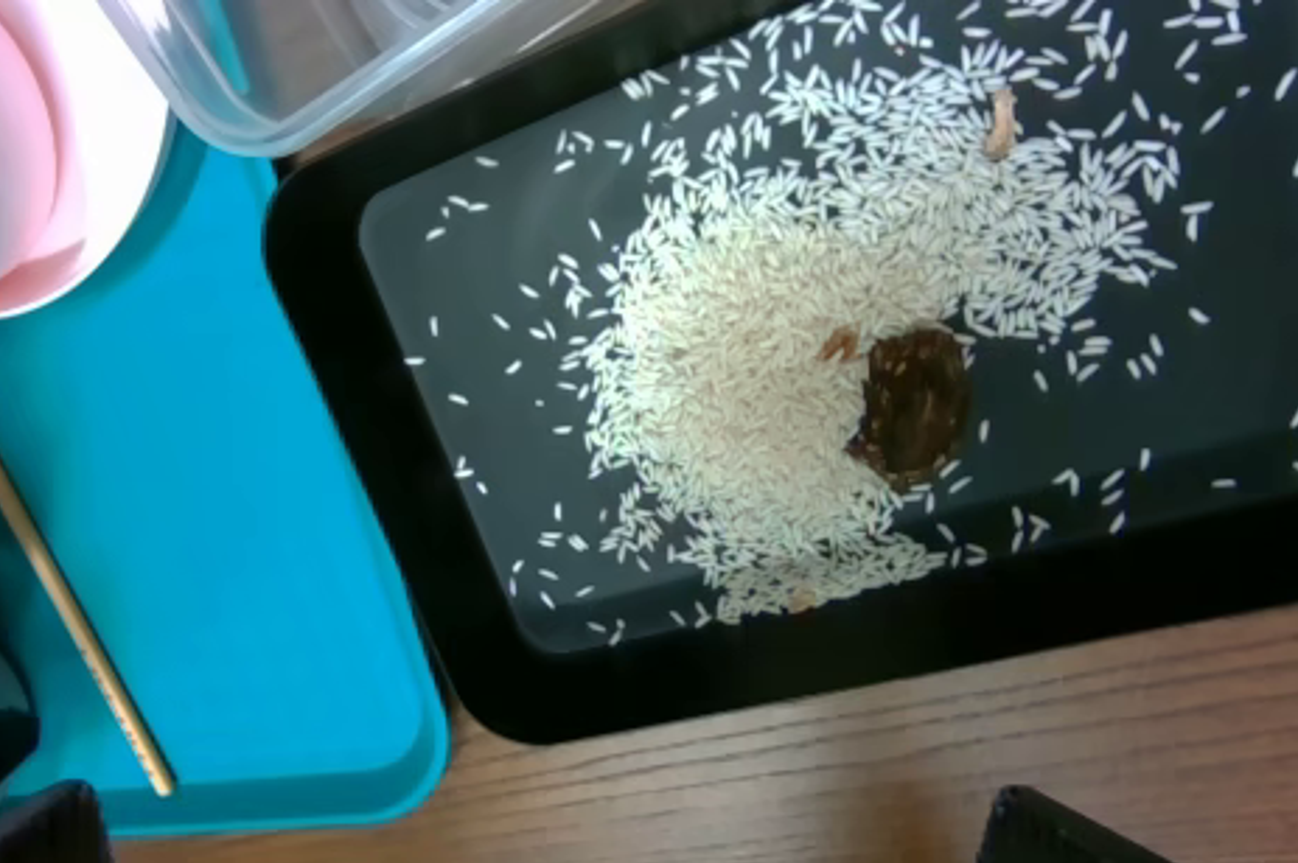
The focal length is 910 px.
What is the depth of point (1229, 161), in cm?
22.4
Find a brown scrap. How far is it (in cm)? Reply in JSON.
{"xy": [915, 402], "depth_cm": 24.4}
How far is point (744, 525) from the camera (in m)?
0.29
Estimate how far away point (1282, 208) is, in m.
0.23
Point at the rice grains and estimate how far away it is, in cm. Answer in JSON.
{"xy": [730, 421], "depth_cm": 27.5}
